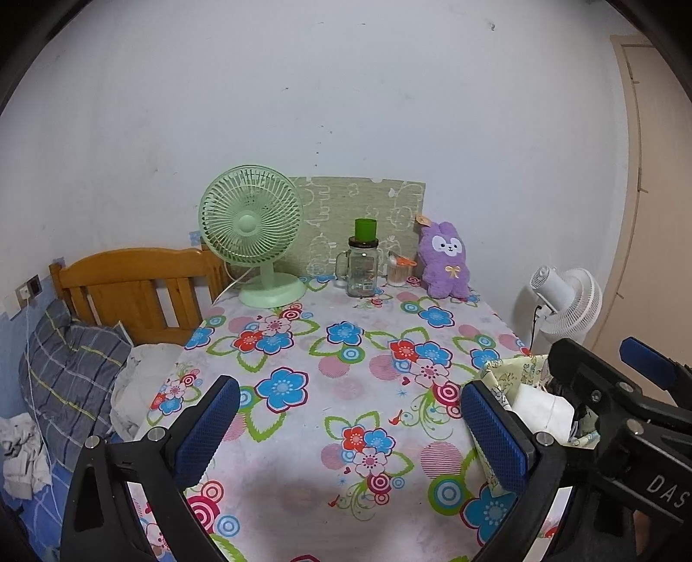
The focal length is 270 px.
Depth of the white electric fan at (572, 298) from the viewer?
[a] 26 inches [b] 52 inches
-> a
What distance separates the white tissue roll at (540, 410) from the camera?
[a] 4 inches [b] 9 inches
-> b
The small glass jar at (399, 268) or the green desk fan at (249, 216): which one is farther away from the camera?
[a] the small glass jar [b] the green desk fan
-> a
